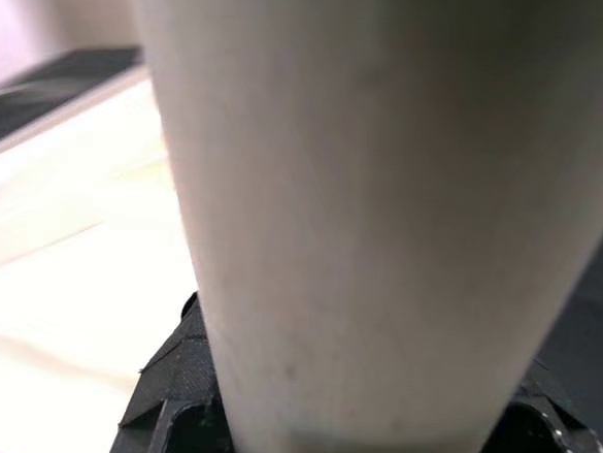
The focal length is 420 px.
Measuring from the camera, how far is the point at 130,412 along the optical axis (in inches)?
2.34

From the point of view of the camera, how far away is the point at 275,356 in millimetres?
55

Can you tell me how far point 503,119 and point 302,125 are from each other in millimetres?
18

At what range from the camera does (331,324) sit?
0.05 m

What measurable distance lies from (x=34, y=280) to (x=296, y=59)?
0.29m

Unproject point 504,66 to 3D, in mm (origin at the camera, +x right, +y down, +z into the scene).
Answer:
(18, -14, 36)

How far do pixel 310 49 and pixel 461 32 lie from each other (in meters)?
0.01

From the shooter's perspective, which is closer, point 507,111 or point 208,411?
point 507,111

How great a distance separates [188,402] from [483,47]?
57 mm

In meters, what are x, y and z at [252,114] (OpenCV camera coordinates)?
(-0.005, -0.011, 0.041)

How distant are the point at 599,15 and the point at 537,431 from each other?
0.05 meters

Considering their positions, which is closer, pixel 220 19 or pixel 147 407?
pixel 220 19

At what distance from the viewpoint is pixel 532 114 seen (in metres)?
0.04

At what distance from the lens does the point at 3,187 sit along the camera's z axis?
0.32m

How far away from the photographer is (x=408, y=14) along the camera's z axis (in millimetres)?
35

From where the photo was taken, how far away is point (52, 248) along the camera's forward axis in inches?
11.48

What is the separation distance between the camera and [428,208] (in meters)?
0.04

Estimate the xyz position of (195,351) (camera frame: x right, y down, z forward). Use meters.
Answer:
(-0.017, 0.020, 0.067)

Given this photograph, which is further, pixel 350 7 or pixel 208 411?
pixel 208 411

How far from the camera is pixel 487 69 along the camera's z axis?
3.6 centimetres
